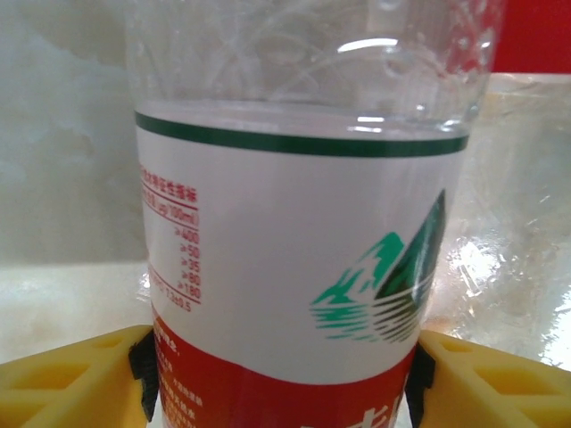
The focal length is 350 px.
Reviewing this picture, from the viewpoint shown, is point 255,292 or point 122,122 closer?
point 255,292

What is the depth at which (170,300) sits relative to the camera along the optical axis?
6.1cm

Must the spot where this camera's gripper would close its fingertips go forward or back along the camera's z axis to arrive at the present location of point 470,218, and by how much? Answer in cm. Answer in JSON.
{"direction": "forward", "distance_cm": 3.1}

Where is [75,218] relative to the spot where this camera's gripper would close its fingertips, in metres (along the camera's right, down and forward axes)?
(-0.063, -0.034, 0.012)

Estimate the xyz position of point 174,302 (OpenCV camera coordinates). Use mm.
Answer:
(-18, 15, 61)

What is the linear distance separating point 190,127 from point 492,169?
0.365 ft

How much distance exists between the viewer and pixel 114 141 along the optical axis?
0.10 m

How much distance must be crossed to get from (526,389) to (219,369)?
0.06 metres

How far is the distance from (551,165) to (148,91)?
5.30 inches

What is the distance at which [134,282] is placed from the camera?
0.12m

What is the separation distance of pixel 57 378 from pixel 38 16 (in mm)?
85

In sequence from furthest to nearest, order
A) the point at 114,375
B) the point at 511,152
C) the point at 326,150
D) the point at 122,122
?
the point at 511,152, the point at 122,122, the point at 114,375, the point at 326,150

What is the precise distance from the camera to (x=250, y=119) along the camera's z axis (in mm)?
46

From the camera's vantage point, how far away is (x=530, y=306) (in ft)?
0.48

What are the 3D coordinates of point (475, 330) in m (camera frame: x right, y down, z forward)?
(0.082, 0.048, 0.146)

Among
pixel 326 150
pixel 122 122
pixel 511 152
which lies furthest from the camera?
pixel 511 152

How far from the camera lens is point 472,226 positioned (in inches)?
4.97

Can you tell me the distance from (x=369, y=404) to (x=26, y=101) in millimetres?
110

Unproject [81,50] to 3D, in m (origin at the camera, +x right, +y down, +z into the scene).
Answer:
(-0.051, -0.043, 0.090)

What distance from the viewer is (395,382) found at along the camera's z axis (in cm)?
6.9

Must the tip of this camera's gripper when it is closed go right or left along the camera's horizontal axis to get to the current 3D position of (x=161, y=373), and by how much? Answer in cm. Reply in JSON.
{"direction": "left", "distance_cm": 2.7}

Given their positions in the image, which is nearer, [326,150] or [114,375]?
[326,150]

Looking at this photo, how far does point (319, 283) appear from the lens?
0.168ft

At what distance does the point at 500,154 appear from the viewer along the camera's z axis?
11.7 centimetres

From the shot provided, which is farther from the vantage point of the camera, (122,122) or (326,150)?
(122,122)

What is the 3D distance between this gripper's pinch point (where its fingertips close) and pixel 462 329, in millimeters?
92
